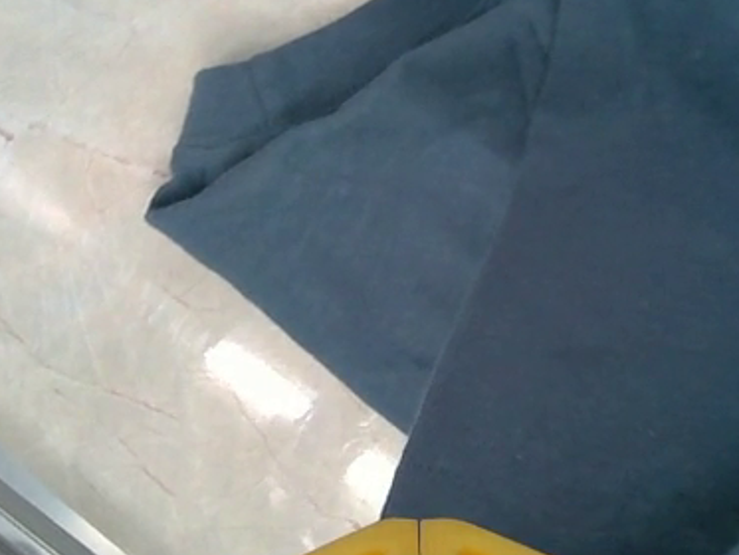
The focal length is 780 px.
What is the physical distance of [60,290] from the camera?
0.758 ft

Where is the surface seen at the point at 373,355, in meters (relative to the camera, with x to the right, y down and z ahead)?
(0.001, 0.022, 0.218)

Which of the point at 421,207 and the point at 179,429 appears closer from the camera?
the point at 421,207

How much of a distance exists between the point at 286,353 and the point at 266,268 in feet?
0.083

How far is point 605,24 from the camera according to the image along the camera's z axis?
184mm

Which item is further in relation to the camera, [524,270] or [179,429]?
[179,429]

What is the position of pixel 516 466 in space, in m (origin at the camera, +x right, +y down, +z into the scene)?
(0.037, 0.047, 0.194)

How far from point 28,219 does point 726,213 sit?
0.190 m

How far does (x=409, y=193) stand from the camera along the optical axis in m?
0.204

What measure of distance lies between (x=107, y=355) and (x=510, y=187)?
126mm

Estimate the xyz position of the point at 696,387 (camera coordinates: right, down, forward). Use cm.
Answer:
(8.0, 2.7, 18.5)

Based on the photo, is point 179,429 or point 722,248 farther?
point 179,429

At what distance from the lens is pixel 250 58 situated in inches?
8.36

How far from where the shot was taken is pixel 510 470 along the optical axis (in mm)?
194

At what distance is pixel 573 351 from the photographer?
0.628 feet

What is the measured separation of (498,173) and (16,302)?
145 mm

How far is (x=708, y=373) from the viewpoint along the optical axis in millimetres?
184

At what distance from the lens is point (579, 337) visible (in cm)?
19.1

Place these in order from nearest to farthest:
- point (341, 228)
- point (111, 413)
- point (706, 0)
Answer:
1. point (706, 0)
2. point (341, 228)
3. point (111, 413)

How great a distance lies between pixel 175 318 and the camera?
8.92 inches

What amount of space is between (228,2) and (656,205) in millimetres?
124

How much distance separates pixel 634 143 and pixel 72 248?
0.158 m

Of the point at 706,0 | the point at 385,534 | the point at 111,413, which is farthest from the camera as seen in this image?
the point at 111,413
